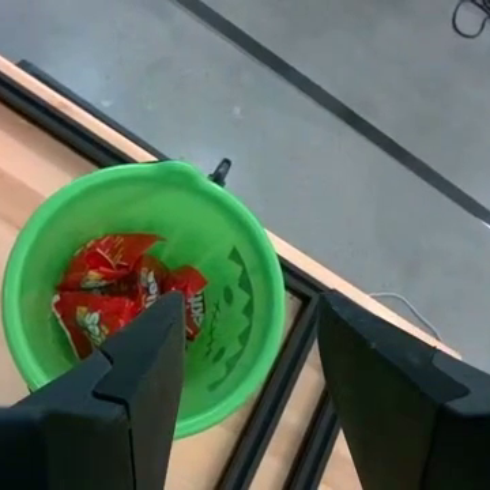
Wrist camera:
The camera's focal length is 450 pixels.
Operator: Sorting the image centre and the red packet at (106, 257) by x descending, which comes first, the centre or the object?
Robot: The centre.
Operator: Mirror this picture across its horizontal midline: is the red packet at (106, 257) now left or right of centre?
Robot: Left.
